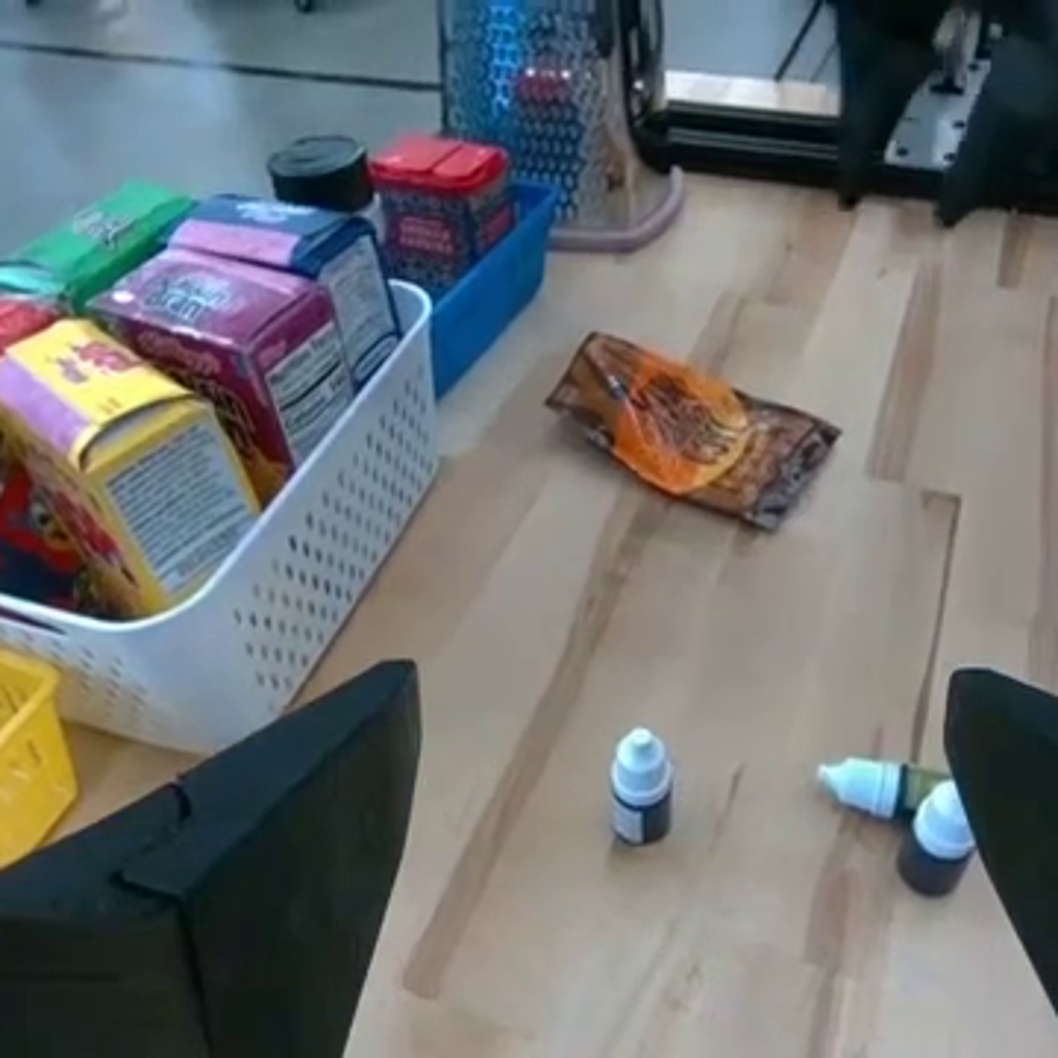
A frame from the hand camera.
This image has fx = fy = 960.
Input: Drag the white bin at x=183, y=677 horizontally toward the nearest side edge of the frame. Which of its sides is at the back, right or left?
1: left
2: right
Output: 2: right
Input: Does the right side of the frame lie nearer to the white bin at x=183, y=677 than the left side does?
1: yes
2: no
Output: 2: no
